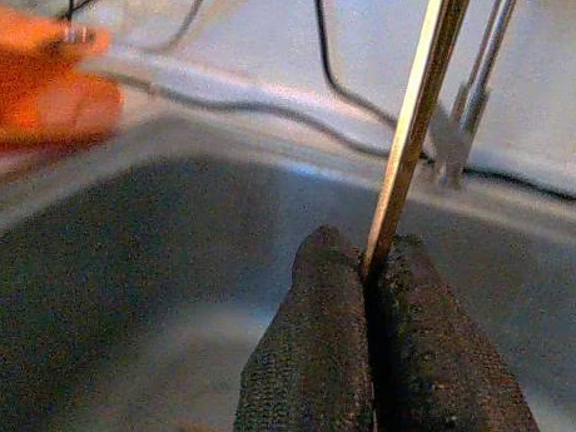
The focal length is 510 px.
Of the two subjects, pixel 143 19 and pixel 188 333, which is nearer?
pixel 188 333

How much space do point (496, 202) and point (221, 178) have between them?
0.244m

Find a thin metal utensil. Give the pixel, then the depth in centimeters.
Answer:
(427,84), 7.4 centimeters

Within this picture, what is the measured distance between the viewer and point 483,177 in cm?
48.5

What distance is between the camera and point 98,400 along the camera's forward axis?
35.6 centimetres

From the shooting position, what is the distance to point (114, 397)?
36.6 cm

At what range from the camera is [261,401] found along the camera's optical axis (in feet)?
0.199

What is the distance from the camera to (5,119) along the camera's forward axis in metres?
0.357

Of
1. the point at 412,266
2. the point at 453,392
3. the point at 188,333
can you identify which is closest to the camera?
the point at 453,392

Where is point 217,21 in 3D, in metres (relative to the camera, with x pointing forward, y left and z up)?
(0.500, 0.069, 0.192)

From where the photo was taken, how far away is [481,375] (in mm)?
61

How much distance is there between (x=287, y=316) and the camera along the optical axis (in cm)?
7.0

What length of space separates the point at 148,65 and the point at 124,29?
4.1cm

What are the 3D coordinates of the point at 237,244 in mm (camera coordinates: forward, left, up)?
(442, 43, -25)

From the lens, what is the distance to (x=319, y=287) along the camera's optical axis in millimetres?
74

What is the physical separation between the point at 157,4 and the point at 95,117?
6.83 inches

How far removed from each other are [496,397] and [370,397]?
0.60 inches

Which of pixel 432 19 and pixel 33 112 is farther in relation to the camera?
pixel 33 112
